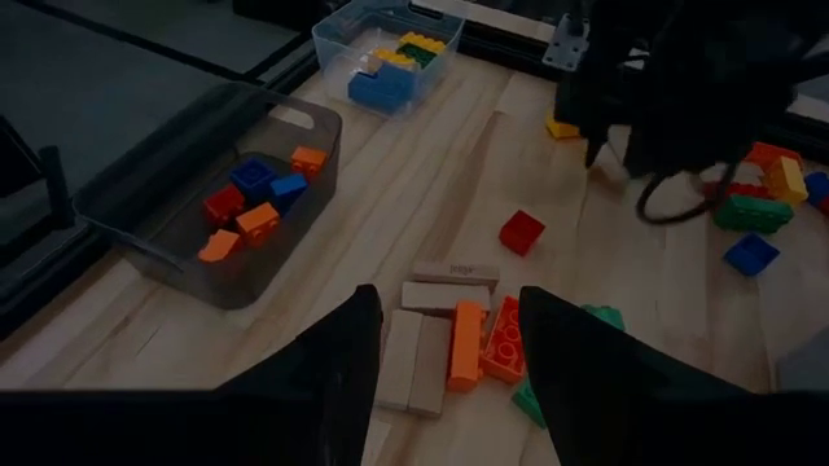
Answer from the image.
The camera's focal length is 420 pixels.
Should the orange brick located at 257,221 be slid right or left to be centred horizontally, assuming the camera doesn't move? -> right
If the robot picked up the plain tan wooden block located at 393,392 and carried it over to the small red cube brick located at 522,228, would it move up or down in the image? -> up
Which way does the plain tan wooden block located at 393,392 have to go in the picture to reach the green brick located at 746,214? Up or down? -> up
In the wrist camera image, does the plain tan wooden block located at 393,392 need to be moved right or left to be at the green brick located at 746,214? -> right
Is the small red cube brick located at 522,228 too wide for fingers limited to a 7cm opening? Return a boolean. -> false
